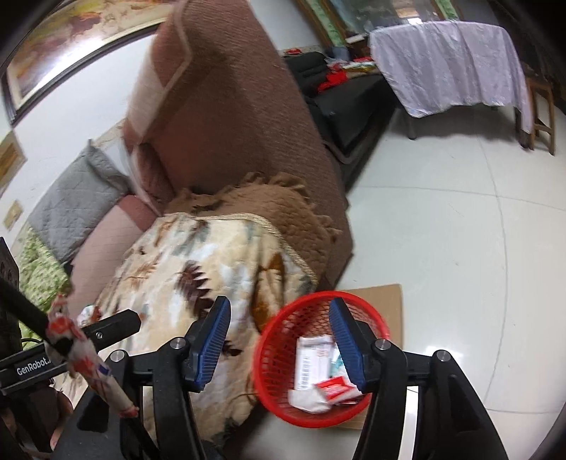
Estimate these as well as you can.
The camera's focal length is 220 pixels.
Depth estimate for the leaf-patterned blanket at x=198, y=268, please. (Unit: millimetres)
364 millimetres
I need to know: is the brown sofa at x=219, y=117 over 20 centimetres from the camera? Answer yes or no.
yes
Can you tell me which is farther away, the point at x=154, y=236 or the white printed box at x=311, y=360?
the point at x=154, y=236
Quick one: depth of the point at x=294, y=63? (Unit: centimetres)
143.3 centimetres
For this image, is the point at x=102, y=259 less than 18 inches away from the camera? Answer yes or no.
no
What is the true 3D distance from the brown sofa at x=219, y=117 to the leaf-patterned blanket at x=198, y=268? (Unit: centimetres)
33.7 centimetres
